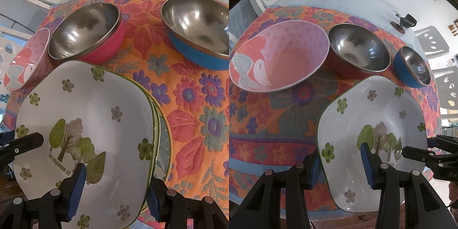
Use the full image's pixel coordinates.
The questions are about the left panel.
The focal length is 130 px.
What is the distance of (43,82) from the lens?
163mm

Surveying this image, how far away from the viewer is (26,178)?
0.478 feet

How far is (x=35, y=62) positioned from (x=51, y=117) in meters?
0.195

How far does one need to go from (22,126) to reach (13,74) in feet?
0.521

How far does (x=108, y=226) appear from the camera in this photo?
9.1 cm

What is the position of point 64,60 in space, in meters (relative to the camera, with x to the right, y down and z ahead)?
(-0.067, -0.077, 0.162)

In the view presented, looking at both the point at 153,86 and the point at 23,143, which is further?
the point at 153,86

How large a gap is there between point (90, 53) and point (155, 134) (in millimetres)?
131

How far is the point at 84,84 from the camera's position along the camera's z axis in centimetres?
15.0

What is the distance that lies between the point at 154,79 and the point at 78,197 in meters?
0.161

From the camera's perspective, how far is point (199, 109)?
0.142 m

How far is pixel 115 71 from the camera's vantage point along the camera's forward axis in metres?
0.193

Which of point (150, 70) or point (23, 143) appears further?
point (150, 70)

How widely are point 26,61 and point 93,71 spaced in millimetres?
239

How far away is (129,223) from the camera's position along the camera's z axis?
0.267ft

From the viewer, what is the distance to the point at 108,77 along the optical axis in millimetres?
125

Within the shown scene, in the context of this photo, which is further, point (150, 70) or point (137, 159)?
point (150, 70)

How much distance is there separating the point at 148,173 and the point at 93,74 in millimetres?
110

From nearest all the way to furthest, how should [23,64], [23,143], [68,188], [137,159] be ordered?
[68,188]
[137,159]
[23,143]
[23,64]

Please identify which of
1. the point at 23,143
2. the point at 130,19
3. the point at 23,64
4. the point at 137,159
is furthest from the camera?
the point at 23,64

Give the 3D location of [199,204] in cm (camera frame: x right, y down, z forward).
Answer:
(5.5, 5.3, 5.5)

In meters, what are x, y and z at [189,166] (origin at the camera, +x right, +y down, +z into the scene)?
(0.093, 0.061, 0.135)

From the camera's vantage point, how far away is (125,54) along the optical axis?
19.2 cm
